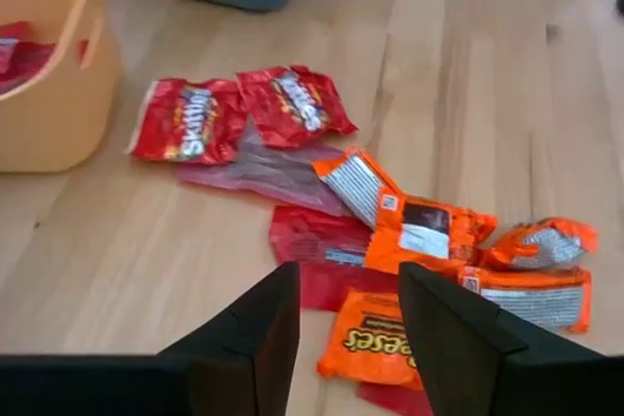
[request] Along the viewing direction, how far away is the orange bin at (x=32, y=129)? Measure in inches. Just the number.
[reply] 7.9
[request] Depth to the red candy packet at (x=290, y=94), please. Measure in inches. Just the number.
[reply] 10.8
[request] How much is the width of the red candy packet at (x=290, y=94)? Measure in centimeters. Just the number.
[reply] 6.7
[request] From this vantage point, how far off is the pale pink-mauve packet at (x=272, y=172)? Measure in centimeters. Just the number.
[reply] 25.2
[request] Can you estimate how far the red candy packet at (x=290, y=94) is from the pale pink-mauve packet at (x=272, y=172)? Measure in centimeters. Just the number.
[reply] 6.4
